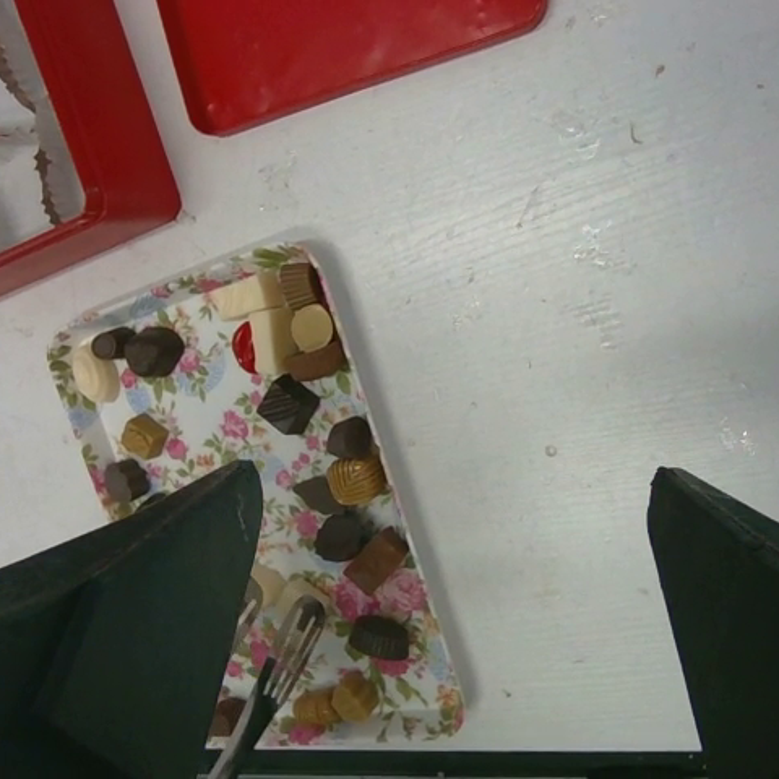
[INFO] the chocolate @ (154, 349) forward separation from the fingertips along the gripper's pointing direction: 20 cm
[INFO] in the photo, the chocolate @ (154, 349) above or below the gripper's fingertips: Above
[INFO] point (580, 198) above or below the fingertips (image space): Above
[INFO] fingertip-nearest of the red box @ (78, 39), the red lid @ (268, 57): The red lid
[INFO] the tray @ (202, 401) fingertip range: 32 cm
